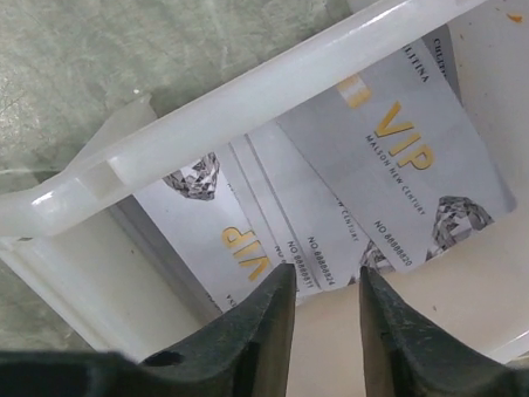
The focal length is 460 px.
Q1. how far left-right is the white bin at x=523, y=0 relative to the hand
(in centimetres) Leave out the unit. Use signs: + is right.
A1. 5.0

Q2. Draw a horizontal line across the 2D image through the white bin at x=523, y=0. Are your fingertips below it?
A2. yes

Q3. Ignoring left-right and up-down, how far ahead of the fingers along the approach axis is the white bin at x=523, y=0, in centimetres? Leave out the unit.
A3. 4.3

